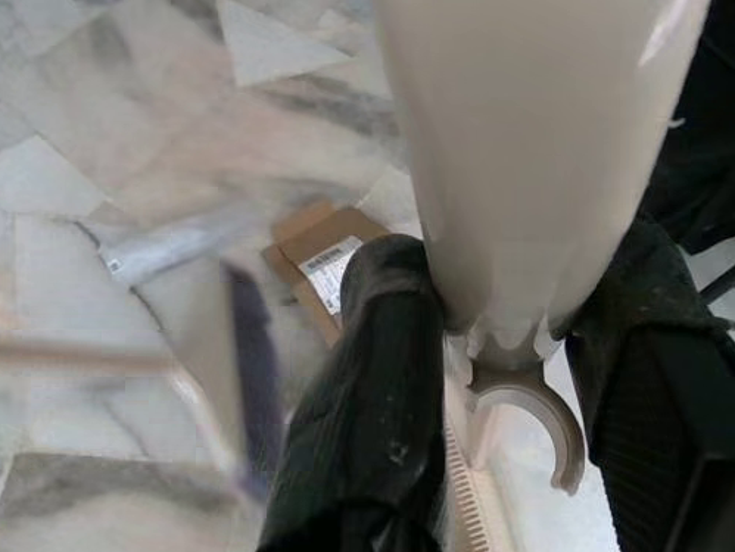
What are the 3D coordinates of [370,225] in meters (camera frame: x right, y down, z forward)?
(0.006, -0.075, 0.892)

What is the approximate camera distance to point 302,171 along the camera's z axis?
960mm

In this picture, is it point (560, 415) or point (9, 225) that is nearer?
point (560, 415)

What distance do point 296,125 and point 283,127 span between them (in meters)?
0.022

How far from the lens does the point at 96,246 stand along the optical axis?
2.927ft

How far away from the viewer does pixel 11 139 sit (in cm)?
97.1

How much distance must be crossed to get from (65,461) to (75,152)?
47.6 centimetres

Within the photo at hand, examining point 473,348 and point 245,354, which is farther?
point 245,354

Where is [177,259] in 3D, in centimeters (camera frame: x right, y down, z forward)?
(-26.9, -2.4, 87.2)

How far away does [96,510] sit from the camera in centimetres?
72.9

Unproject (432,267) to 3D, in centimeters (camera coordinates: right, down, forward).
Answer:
(0.9, -0.1, 7.8)

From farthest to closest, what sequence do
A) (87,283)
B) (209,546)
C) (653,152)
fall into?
(87,283)
(209,546)
(653,152)

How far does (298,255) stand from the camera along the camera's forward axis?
0.830 metres

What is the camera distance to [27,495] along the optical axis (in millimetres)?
735

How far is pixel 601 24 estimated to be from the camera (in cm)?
6.5

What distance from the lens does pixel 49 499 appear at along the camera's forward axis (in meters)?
0.734

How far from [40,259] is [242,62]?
0.469 meters

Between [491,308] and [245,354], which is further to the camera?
[245,354]

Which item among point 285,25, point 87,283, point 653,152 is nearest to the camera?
point 653,152

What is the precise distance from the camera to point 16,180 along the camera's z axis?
3.080 ft

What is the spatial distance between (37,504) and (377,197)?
0.595 m

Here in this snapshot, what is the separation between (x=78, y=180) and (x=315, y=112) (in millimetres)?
386

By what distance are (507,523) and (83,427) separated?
0.537 meters
